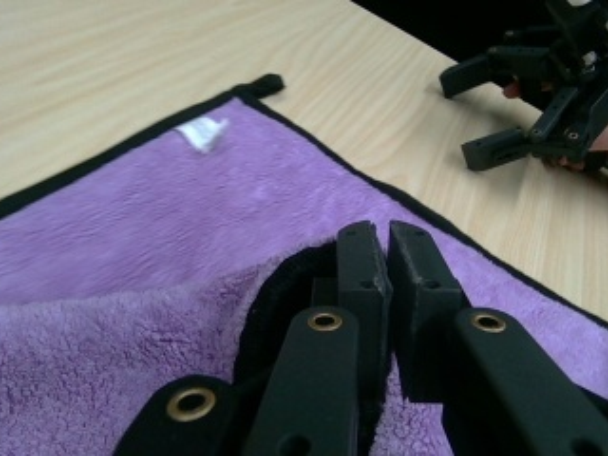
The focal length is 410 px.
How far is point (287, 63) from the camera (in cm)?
30.7
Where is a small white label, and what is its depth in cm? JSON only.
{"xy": [202, 133], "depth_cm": 22.6}
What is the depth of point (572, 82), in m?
0.273
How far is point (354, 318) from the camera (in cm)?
7.2
